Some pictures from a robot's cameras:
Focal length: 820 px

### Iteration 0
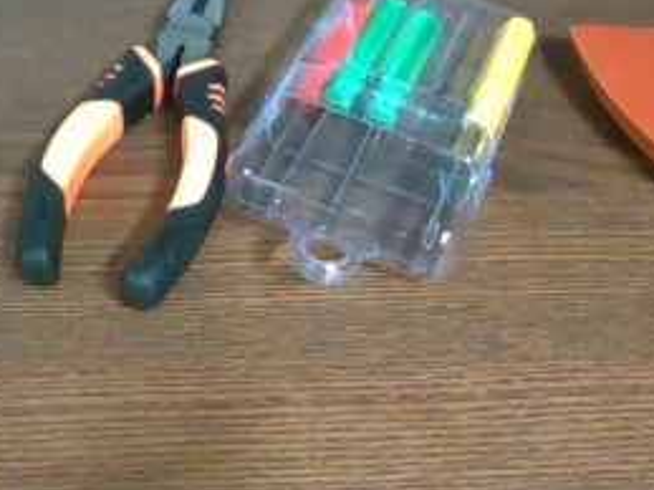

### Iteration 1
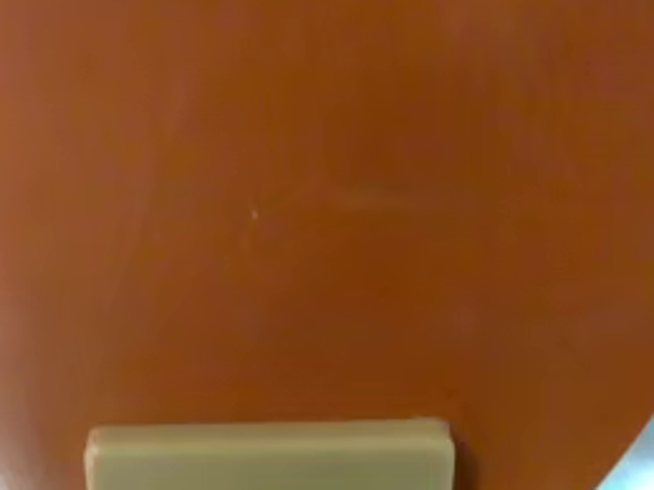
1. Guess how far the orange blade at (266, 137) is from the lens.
8.0 centimeters
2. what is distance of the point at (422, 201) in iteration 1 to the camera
8.3 centimeters
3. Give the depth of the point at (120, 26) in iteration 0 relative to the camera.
29.8 centimeters
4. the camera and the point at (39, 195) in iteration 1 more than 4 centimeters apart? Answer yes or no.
Yes
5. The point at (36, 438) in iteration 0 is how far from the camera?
19.9 centimeters
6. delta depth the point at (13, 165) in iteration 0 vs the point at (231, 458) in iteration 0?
4.9 centimeters
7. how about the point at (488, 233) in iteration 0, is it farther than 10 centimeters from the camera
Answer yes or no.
Yes
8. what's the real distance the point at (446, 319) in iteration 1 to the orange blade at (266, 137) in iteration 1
2.6 centimeters
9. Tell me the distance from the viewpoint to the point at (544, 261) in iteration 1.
8.6 centimeters
